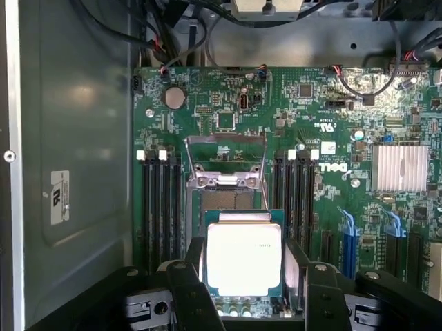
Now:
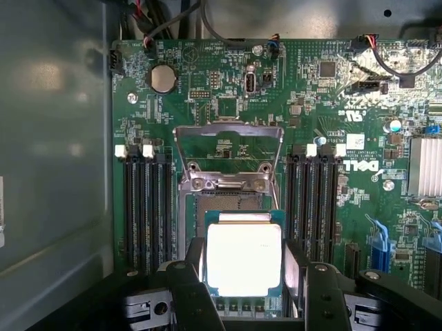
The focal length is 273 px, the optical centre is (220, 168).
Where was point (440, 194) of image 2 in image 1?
[397, 190]
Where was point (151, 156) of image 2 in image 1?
[165, 159]
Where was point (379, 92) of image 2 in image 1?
[346, 108]
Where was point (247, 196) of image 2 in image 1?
[242, 191]
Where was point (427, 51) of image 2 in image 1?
[383, 76]
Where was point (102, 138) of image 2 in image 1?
[126, 144]
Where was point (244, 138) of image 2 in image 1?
[239, 145]
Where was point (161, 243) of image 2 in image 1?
[172, 230]
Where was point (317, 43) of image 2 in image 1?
[297, 70]
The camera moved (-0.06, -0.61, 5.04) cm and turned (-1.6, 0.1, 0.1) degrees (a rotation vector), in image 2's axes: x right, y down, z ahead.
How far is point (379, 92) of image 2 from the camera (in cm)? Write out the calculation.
Same point in image 1: (346, 108)
Lens distortion: small
With the camera's turn undone = (346, 108) rotated by (1.6, -0.1, -0.1) degrees = (346, 100)
Shift in x = 346 − 379 = -33 px
Pixels from centre = 346 − 220 = 126 px
Depth = (focal length × move right − pixels from centre × move ahead) ÷ shift = (273 × (-0.06) − 126 × 5.04) ÷ (-33) = (-16.38 − 635.04) ÷ (-33) = -651.42 ÷ (-33) = 19.7 cm
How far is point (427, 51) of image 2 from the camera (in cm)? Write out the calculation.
Same point in image 1: (383, 76)
Lens distortion: small
With the camera's turn undone = (383, 76) rotated by (1.6, -0.1, -0.1) degrees = (384, 67)
Shift in x = 384 − 427 = -43 px
Pixels from centre = 384 − 220 = 164 px
Depth = (focal length × move right − pixels from centre × move ahead) ÷ shift = (273 × (-0.06) − 164 × 5.04) ÷ (-43) = (-16.38 − 826.56) ÷ (-43) = -842.94 ÷ (-43) = 19.6 cm
